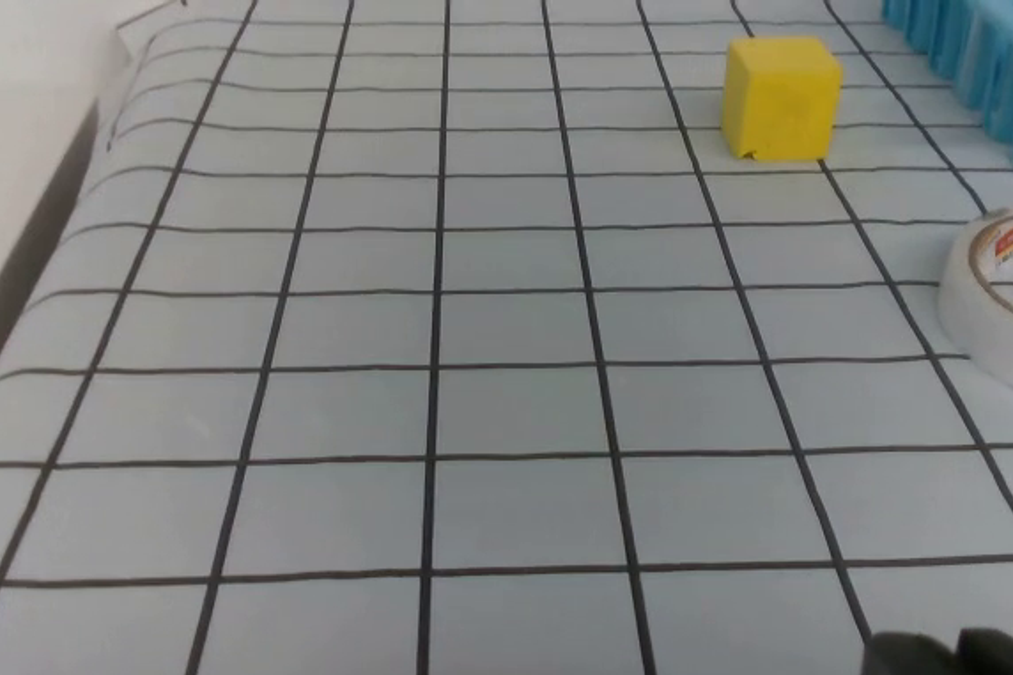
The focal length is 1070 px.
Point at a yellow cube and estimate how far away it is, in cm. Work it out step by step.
Pixel: (781, 100)
Endpoints: (723, 99), (838, 99)
Size in pixels = 838 − 723 = 115 px
True size ≈ 4.6 cm
Depth = focal length × true size / size in pixels = 1070 × 4.6 / 115 = 42.8 cm
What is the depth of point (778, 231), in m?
0.39
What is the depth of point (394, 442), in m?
0.30
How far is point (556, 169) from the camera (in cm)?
43.2
